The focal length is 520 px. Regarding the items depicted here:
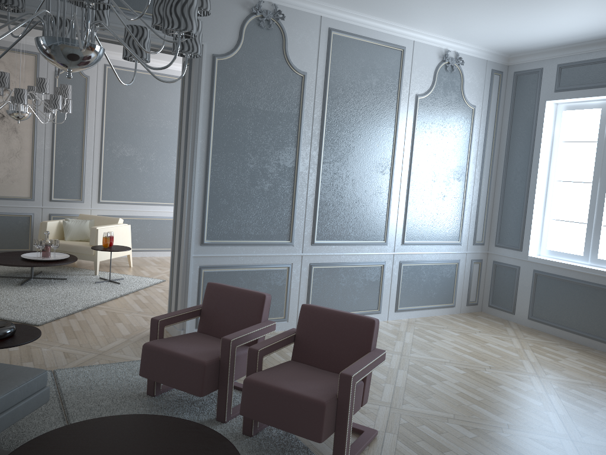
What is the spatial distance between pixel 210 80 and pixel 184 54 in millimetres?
1859

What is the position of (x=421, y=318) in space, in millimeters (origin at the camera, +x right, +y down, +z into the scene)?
(1189, 1007, 5283)

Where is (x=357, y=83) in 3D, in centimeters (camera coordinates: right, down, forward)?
(48, -118, 460)

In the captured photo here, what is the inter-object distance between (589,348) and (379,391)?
8.12 ft

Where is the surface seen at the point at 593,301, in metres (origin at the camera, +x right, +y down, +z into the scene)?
(2.61, 0.75, 4.72)

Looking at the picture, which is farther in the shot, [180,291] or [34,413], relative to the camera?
[180,291]

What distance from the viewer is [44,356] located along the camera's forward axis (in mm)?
3513

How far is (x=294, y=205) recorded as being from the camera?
440cm

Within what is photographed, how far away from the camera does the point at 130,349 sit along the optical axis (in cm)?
376

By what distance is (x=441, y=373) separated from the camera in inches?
149

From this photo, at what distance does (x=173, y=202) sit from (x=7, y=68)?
8.64 feet

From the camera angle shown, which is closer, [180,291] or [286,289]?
[180,291]

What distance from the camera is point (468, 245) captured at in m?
5.56

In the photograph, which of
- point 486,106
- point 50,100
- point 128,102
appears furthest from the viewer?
point 128,102

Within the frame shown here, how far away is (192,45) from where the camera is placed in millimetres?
2077

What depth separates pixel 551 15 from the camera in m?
4.14

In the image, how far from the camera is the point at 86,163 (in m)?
6.94

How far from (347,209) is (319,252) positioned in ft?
1.54

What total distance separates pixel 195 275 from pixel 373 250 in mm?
1724

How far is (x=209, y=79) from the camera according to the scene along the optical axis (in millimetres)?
3921

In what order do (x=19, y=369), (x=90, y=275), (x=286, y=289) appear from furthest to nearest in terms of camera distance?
(x=90, y=275) → (x=286, y=289) → (x=19, y=369)

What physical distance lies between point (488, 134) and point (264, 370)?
3.96m
